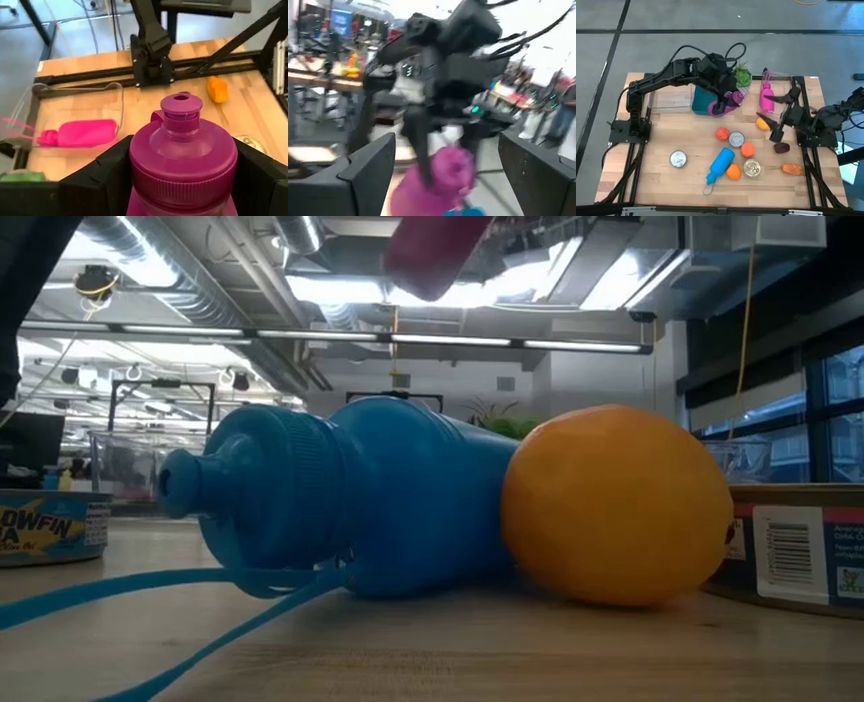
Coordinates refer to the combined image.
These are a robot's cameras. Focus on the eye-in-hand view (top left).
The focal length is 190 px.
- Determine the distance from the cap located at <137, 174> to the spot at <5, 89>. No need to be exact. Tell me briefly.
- About 216 centimetres apart.
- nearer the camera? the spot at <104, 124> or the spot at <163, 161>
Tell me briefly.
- Should be the spot at <163, 161>.
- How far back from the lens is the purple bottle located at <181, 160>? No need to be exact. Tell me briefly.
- 9 centimetres from the camera.
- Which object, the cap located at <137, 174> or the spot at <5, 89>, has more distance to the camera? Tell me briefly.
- The spot at <5, 89>, by depth.
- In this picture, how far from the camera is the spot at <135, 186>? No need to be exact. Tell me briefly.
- Looks like 9 centimetres.
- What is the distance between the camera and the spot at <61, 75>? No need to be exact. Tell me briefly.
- Estimated at 68 centimetres.
